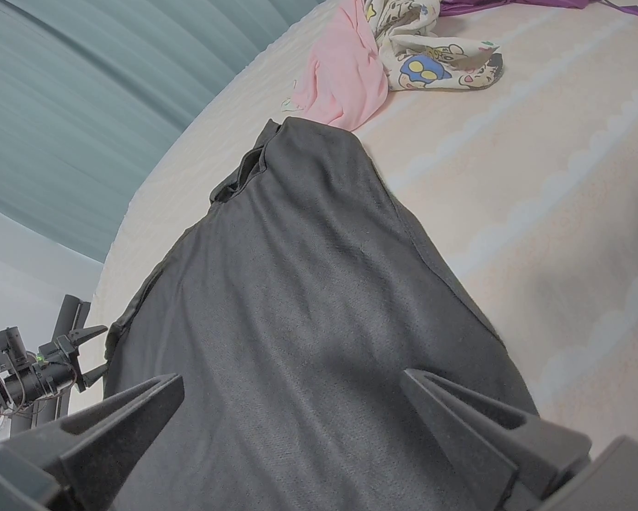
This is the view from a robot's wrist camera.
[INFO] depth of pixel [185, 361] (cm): 21.4
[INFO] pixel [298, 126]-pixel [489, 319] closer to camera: pixel [489, 319]
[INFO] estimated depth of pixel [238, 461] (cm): 13.4
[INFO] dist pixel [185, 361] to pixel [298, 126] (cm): 27.7
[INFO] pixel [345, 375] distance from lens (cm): 12.8
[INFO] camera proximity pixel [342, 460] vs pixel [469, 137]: pixel [342, 460]
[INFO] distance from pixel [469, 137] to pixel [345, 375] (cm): 18.4
